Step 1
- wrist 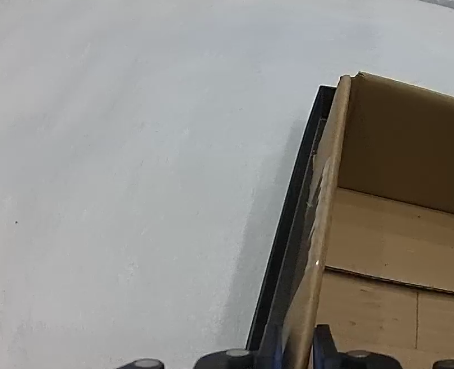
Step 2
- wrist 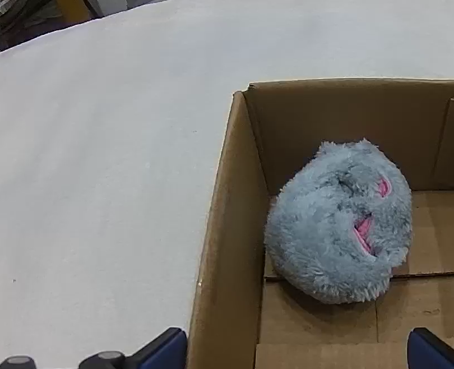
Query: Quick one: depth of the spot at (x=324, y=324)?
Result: About 23.0 centimeters.
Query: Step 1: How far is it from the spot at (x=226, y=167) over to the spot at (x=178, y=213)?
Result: About 5.7 centimeters.
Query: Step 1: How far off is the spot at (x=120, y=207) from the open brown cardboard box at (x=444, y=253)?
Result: About 23.5 centimeters.
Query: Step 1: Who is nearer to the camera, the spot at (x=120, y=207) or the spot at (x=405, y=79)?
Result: The spot at (x=120, y=207).
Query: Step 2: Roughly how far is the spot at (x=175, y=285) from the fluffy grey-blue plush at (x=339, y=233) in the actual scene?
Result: About 13.7 centimeters.
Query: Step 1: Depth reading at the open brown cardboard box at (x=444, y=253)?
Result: About 24.6 centimeters.
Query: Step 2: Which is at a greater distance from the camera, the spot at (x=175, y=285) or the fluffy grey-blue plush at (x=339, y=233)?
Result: The spot at (x=175, y=285).
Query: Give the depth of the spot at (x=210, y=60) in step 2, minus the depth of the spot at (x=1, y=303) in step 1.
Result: 21.9 centimeters.
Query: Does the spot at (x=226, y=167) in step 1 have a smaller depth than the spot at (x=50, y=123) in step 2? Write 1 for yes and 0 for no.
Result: 1
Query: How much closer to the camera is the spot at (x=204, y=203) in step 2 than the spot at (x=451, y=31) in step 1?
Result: 16.1 centimeters.
